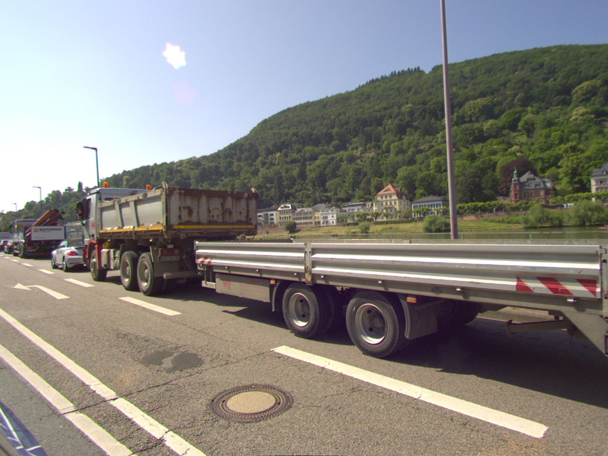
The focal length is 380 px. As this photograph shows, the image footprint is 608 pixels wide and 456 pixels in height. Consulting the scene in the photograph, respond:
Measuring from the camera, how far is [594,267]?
9.53ft

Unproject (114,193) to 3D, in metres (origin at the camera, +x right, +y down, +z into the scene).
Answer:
(-6.51, -1.15, 13.01)

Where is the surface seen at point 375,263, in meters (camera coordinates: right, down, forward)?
(0.82, 0.39, 4.34)

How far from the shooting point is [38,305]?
865 centimetres

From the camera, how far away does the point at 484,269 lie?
3520 mm

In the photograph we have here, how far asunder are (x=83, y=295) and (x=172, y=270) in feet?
9.24

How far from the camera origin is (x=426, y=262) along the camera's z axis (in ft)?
12.8

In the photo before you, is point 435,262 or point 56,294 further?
point 56,294

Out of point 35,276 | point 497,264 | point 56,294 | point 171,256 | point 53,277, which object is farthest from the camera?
point 35,276

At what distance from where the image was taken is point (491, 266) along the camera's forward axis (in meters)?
3.43

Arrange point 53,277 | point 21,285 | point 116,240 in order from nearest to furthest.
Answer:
point 116,240 < point 21,285 < point 53,277

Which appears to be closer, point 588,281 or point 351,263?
point 588,281

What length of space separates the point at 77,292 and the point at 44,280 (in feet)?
15.0

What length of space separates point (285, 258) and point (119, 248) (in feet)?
25.4

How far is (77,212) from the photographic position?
13.6 m

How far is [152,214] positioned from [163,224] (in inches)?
24.5

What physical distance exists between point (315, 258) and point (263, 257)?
1.07 meters

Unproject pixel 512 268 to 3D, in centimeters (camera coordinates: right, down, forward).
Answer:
(181, 34, 330)

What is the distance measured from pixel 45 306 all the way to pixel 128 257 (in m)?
2.29

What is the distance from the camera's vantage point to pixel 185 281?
31.7ft

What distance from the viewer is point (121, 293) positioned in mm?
10230

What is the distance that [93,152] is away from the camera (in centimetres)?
2561

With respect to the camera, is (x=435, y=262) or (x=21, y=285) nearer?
(x=435, y=262)
